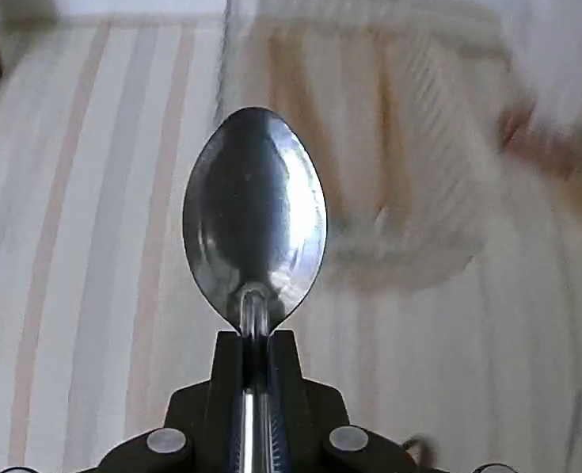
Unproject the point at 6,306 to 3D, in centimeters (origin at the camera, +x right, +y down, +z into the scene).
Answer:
(-19.7, 5.1, 29.6)

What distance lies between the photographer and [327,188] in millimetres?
355

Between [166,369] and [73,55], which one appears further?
[73,55]

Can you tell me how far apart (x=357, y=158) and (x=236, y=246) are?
0.868 ft

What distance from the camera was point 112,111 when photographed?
1.195 feet

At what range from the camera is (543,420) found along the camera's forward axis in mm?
321

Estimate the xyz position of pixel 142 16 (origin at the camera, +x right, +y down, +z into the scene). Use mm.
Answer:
(-134, -203, 400)

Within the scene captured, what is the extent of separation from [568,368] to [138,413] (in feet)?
1.082

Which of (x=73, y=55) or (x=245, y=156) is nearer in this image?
(x=245, y=156)

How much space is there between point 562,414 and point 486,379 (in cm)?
8.2

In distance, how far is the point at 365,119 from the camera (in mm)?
390

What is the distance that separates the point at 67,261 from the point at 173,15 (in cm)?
24.2

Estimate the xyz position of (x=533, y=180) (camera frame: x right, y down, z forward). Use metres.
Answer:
(0.224, -0.049, 0.406)

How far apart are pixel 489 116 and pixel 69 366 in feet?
1.354

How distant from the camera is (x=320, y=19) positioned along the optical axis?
1.356 feet

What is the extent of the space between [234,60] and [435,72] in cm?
19.0

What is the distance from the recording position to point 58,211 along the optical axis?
1.073 ft

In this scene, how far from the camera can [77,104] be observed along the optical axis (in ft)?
1.191

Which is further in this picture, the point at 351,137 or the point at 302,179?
the point at 351,137

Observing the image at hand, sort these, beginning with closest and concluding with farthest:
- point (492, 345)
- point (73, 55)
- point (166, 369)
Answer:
point (166, 369)
point (492, 345)
point (73, 55)

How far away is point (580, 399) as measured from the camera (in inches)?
13.08

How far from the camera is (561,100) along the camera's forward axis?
1.141 ft

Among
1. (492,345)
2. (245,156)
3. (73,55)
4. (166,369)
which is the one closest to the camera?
(245,156)
